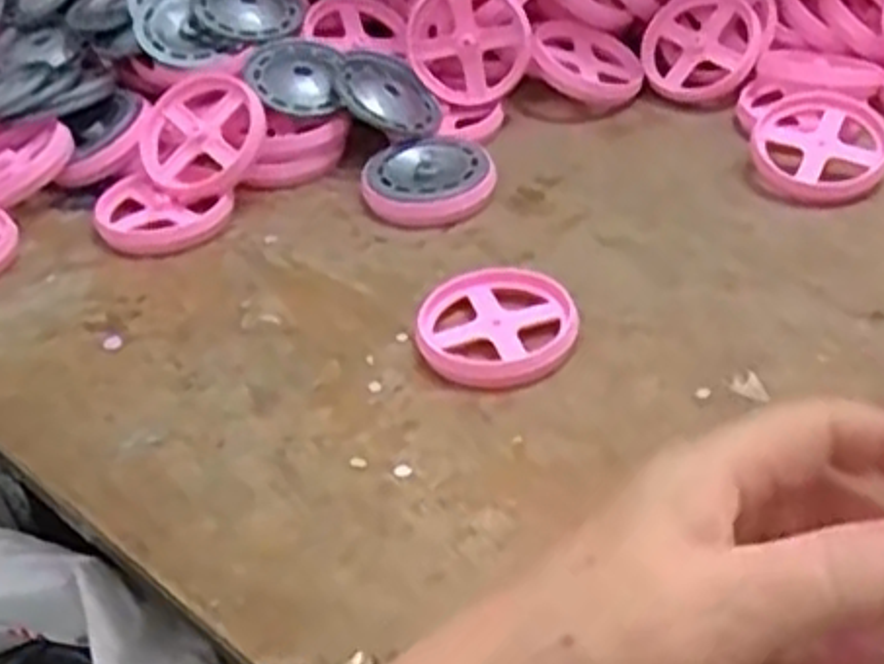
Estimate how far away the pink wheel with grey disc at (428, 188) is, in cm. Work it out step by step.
Edge pixels: (360, 193), (496, 171)
Actual size ≈ 6.7 cm
Size in pixels = √((496 - 360)² + (193 - 171)²) = 138 px
Focal length ≈ 1120 px
Distance from the camera = focal length · actual size / size in pixels = 1120 · 6.7 / 138 = 54.4 cm
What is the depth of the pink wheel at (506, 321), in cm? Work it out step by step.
Edge pixels: (414, 328), (579, 328)
Actual size ≈ 6.8 cm
Size in pixels = 579 - 414 = 165 px
Distance from the camera = focal length · actual size / size in pixels = 1120 · 6.8 / 165 = 46.2 cm
